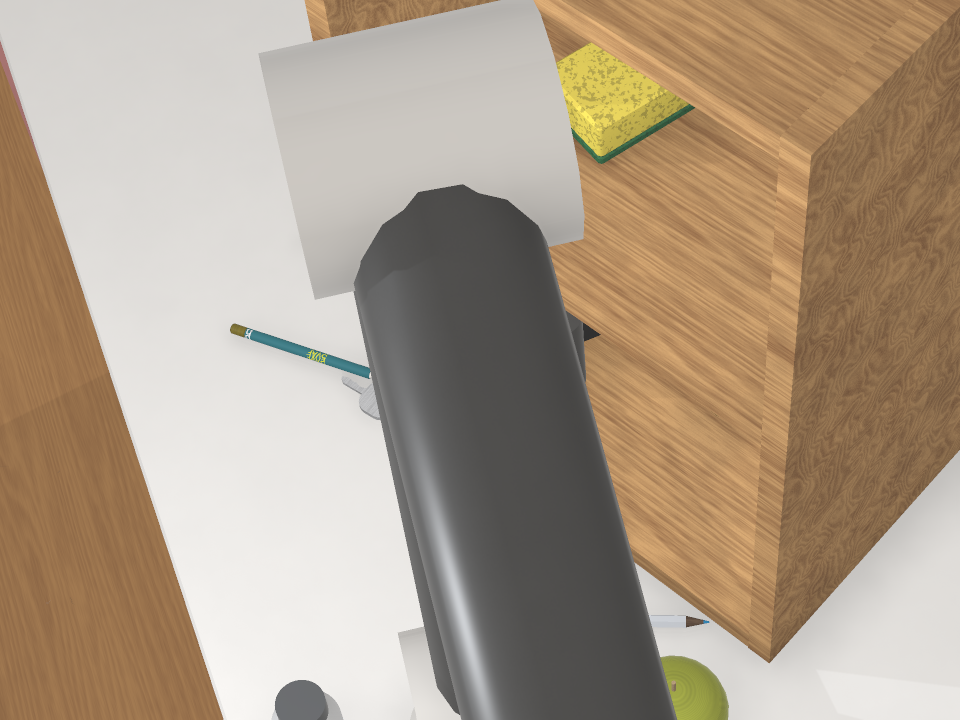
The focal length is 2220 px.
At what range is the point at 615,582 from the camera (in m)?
0.739

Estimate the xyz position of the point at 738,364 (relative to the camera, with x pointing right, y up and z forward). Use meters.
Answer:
(0.139, -0.002, 1.198)

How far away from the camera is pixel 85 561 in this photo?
89.78 inches

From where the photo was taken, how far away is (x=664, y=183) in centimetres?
126.8

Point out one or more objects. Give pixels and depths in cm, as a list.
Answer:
- pen (301, 351): 153.4 cm

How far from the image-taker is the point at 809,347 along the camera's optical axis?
3.622 feet

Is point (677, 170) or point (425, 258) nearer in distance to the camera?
point (425, 258)

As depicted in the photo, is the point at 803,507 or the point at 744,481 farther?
the point at 744,481

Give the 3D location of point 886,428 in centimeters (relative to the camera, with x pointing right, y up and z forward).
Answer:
(23.7, -4.0, 129.6)

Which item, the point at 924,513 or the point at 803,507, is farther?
the point at 924,513

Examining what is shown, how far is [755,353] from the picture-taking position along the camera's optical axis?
3.941 feet

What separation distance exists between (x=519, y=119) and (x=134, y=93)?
96.6cm

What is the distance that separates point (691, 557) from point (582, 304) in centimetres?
25.6

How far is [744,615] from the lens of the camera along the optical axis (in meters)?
1.390

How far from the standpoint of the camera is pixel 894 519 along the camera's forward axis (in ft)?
4.694

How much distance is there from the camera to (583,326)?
1493mm

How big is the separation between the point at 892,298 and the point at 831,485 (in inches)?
5.95

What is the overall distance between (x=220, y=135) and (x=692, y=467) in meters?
0.455
